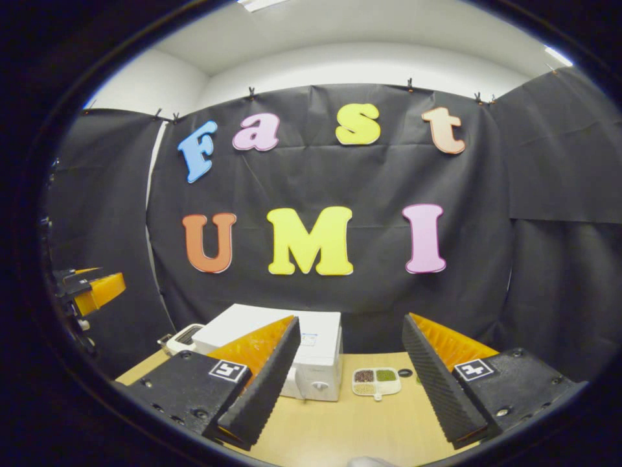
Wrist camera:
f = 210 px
Looking at this photo, what's the depth of point (223, 337)? Reply in plain English.
Somewhere near 48.2 cm.
From this vantage point, how far off is the matte black cloth wall at (348, 181)? Reply in plain English.
77.2 cm, roughly.
Tell me how far into the scene point (386, 131) sits, measured from the camera. Reply in plain English.
Around 71.9 cm.
Find the distance between point (212, 216) and the camera. Reply in plain English.
I'd estimate 85.6 cm.
